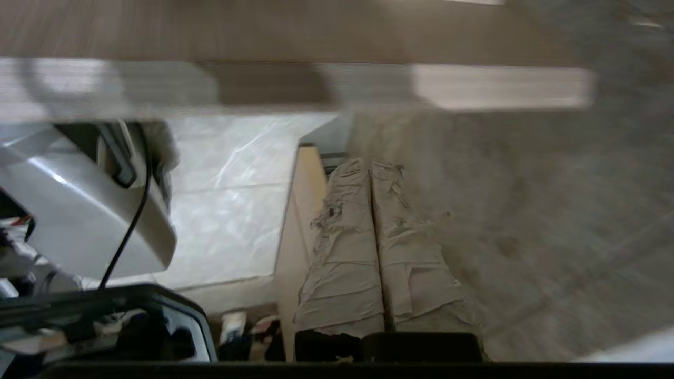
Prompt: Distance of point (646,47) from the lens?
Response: 23.3 centimetres.

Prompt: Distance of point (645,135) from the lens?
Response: 23.8 centimetres.

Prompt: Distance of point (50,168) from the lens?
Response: 40.2 centimetres.

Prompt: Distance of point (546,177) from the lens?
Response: 32.1 centimetres.

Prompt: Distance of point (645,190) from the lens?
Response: 24.2 centimetres.

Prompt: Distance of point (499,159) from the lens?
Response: 37.6 centimetres.

